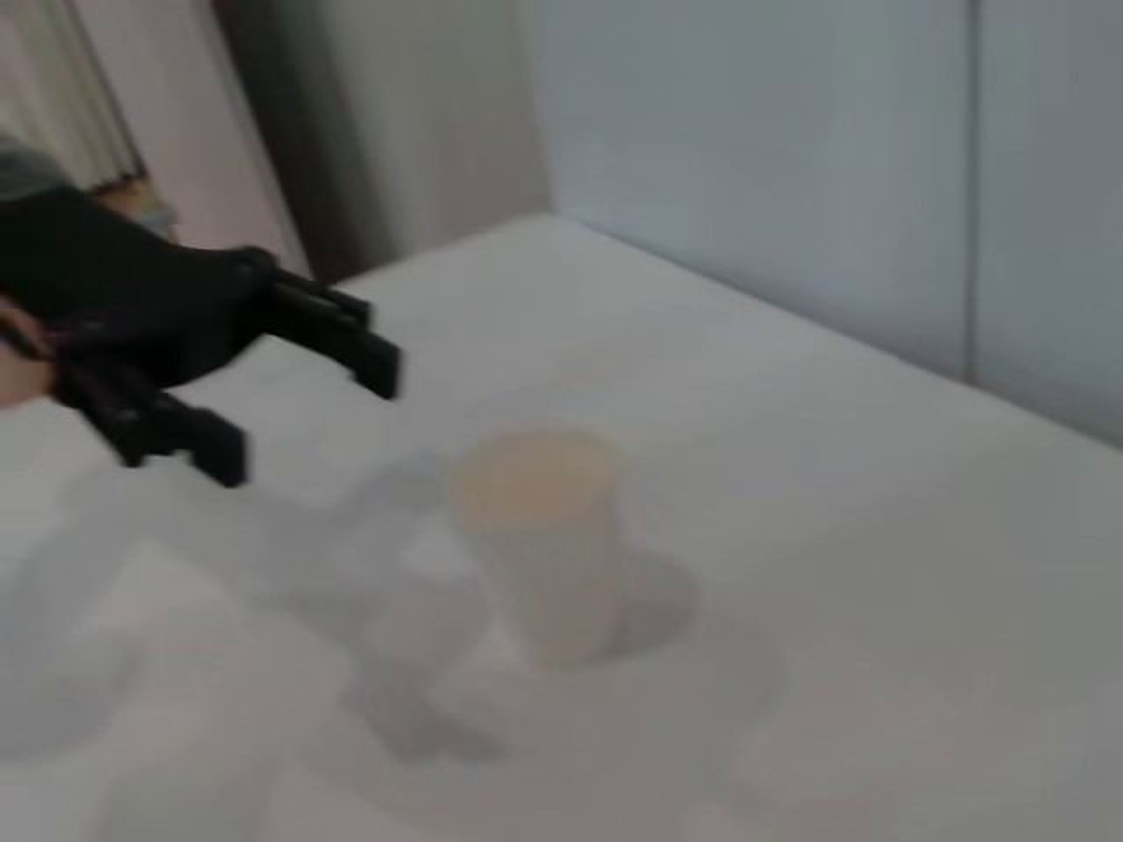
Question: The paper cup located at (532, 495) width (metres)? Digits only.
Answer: 0.061

